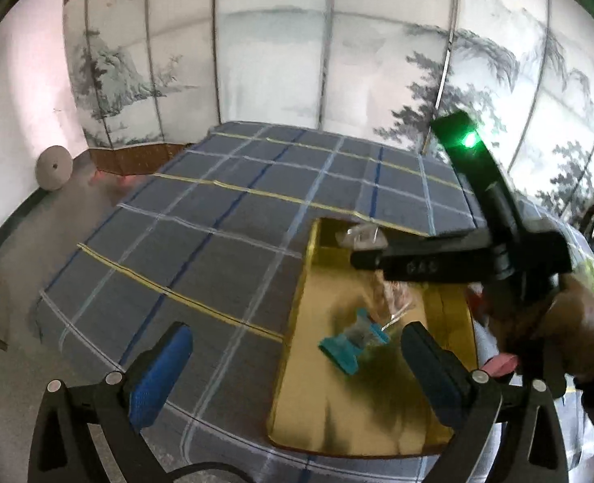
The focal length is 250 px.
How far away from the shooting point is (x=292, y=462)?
144mm

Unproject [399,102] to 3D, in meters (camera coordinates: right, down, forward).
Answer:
(0.422, -0.581, 0.860)

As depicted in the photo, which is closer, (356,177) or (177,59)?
(356,177)

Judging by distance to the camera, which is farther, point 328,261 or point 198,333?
point 328,261

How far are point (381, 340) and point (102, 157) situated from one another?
222.6 centimetres

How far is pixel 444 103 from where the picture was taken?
78.1 centimetres

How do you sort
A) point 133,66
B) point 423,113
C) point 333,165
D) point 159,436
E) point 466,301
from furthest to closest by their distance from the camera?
point 133,66, point 423,113, point 333,165, point 466,301, point 159,436

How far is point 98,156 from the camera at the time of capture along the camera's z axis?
1.489 m

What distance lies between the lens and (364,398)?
188 millimetres

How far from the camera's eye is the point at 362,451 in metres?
0.150

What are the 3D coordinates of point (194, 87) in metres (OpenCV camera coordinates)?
(-0.517, -0.790, 1.023)

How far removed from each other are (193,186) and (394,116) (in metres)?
0.892

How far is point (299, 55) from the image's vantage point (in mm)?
846

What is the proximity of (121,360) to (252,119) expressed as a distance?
115.4 centimetres

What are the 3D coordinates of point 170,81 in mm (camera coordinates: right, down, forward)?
(-678, -872, 1025)

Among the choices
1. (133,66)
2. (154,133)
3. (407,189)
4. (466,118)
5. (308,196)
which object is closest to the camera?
(466,118)

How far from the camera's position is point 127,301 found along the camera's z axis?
0.242 metres

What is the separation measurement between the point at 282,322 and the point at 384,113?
3.296ft

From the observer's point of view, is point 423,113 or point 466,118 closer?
point 466,118

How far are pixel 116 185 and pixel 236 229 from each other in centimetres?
191.0

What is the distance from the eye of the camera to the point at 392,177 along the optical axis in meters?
0.469

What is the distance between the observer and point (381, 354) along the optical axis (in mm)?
219

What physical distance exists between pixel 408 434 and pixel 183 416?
20.3 cm
